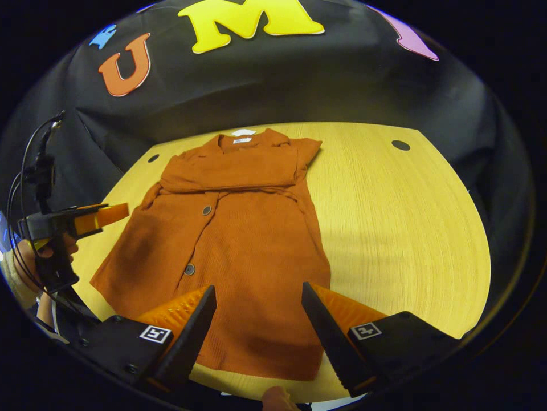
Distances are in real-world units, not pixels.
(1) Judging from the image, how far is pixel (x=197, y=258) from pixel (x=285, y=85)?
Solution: 55.0 centimetres.
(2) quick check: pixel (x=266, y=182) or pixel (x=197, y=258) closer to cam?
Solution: Pixel (x=197, y=258).
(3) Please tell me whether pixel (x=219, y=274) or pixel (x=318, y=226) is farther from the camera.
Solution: Pixel (x=318, y=226).
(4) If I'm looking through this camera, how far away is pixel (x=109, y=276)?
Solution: 24.7 centimetres.
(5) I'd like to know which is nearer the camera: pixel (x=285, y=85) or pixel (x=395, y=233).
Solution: Pixel (x=395, y=233).
